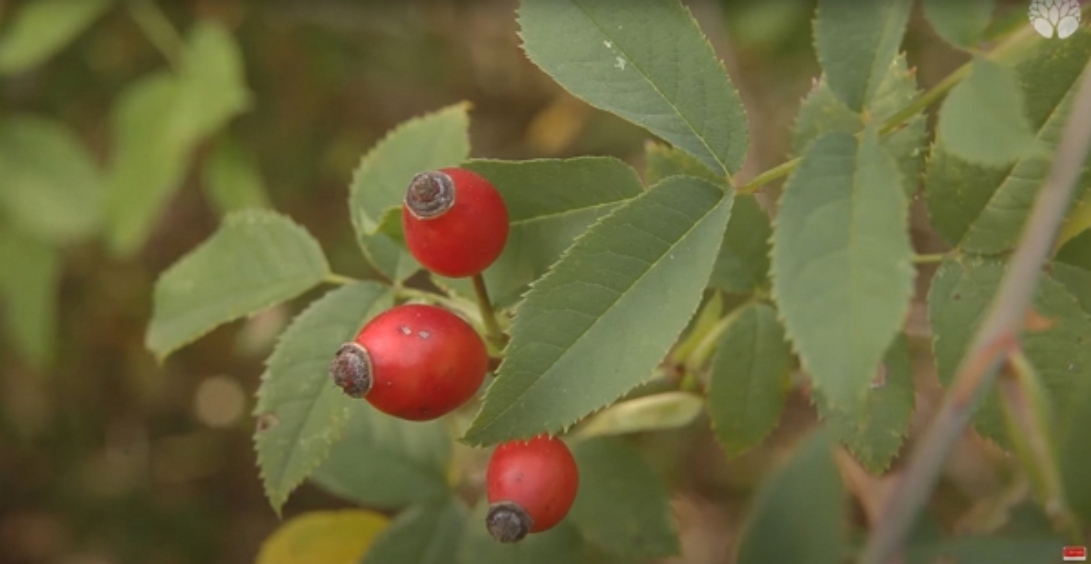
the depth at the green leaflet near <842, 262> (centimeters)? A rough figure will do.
Roughly 17 centimeters.

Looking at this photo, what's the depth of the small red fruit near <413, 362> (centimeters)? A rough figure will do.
The depth is 18 centimeters.

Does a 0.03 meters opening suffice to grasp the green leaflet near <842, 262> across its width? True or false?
True.

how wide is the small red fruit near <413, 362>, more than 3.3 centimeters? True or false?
False.

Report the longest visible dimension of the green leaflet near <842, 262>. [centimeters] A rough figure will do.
I make the green leaflet near <842, 262> about 3 centimeters.

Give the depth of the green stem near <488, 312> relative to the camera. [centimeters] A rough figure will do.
It's about 21 centimeters away.

